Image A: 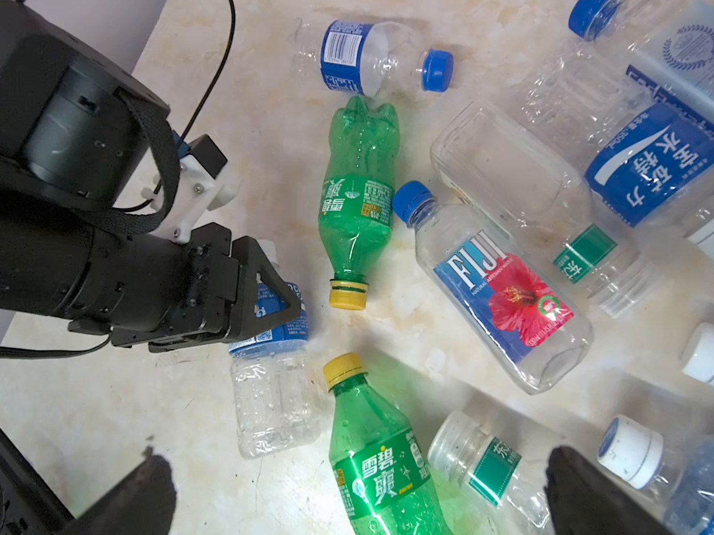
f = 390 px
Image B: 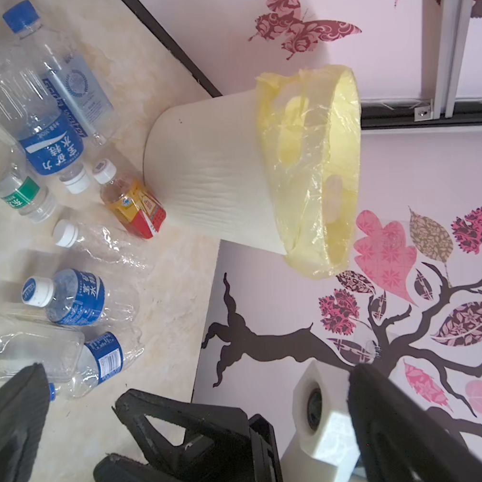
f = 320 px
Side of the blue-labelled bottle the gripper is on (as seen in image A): left
